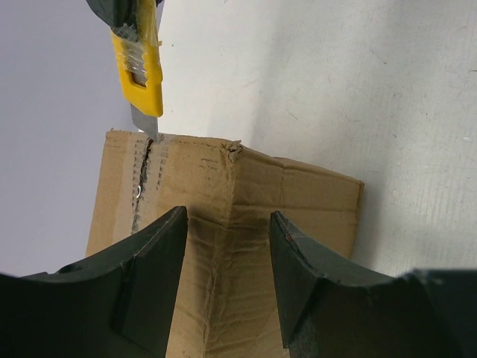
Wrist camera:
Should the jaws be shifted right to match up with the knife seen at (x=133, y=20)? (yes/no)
No
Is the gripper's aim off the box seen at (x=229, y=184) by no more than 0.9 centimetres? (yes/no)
No
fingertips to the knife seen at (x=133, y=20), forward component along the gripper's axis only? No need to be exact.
About 0.05 metres
